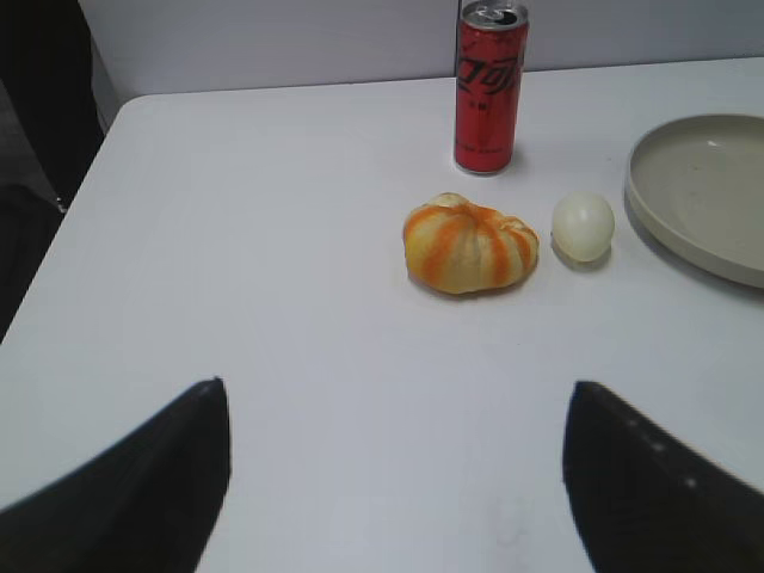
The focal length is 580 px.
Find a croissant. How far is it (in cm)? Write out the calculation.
Pixel: (466, 247)
Edges: (404, 225), (527, 274)
Size in the image = sqrt((527 - 404)^2 + (274 - 225)^2) = 132 px
Actual size ≈ 9.5 cm
Depth = focal length * actual size / size in the image = 580 * 9.5 / 132 = 41.7 cm
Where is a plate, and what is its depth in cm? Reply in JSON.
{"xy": [696, 170], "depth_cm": 50.6}
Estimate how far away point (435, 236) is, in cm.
40.4
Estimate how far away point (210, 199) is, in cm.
52.1
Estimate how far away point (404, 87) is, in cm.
63.9
